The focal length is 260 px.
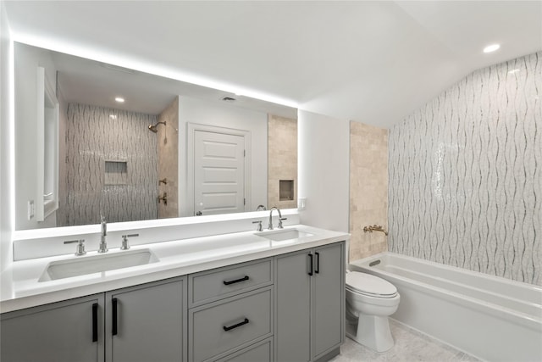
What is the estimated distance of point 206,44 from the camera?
1.64 meters

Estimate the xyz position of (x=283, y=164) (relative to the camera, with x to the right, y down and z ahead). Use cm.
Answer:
(12, -16, 249)

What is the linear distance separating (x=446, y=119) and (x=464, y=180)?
26.1 inches

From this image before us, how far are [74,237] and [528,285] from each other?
3.50m

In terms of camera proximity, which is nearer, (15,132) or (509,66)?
(15,132)

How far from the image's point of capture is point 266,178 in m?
2.41

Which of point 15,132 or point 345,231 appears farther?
point 345,231

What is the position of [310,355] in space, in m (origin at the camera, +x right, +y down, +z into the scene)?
(0.27, 1.21, 1.80)

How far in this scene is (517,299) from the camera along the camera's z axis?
2.29 m

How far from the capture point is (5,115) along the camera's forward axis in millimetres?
1205

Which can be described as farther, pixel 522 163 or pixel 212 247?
pixel 522 163

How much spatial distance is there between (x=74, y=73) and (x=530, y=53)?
356 centimetres

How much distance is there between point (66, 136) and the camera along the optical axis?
157cm

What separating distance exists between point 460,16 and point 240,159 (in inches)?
75.0

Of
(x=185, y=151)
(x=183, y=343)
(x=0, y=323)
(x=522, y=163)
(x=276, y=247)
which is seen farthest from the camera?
(x=522, y=163)

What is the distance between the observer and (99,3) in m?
1.27

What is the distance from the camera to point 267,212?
2408 mm

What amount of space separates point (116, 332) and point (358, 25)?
221 cm

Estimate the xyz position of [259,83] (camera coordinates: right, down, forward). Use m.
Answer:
(-0.09, -0.80, 2.13)

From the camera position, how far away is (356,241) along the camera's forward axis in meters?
2.88

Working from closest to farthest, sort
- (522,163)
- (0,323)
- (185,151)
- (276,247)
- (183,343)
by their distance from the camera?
(0,323)
(183,343)
(276,247)
(185,151)
(522,163)

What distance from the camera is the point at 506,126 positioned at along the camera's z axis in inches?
94.8

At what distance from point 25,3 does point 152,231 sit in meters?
1.32
